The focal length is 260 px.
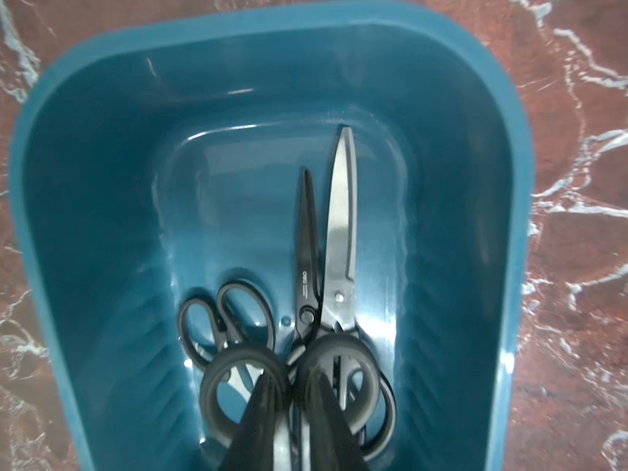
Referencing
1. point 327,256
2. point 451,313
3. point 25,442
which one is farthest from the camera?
point 25,442

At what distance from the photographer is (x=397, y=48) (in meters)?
0.078

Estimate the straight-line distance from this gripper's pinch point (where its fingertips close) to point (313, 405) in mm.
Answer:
20

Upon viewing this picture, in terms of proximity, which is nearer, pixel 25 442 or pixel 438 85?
pixel 438 85

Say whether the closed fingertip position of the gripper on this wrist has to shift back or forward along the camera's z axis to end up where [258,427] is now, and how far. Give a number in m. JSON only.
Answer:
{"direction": "back", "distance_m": 0.028}

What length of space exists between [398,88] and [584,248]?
0.458 feet

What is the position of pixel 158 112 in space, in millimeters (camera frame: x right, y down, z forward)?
(-65, -48, 105)

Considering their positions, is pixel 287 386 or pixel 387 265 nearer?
pixel 287 386

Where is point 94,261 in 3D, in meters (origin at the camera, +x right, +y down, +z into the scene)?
(-0.093, 0.010, 0.104)

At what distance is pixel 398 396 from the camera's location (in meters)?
0.166

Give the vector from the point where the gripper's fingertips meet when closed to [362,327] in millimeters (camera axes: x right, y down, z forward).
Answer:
(36, 0, 62)

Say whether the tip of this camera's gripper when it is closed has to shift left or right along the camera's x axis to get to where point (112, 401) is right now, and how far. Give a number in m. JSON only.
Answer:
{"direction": "left", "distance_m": 0.083}

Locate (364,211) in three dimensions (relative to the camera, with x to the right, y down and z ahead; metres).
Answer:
(0.026, -0.012, 0.143)

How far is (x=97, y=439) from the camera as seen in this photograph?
0.104 m

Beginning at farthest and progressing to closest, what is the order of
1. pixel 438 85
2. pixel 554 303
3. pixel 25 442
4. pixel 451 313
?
1. pixel 25 442
2. pixel 554 303
3. pixel 451 313
4. pixel 438 85

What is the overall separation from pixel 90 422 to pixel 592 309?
25.8 cm

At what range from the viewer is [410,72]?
8.7 centimetres

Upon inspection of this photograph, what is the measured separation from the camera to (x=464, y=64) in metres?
0.075

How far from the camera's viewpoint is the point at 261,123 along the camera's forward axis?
132 millimetres

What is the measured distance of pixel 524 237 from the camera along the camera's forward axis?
84 millimetres

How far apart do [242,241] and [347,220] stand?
60 millimetres

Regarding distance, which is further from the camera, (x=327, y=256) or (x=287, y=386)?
(x=327, y=256)

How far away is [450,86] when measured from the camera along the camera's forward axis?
8.4 cm

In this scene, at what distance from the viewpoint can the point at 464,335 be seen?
10.9 centimetres

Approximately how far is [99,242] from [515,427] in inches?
10.16

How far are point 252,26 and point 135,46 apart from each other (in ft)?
0.112

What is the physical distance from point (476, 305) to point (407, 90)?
77 millimetres
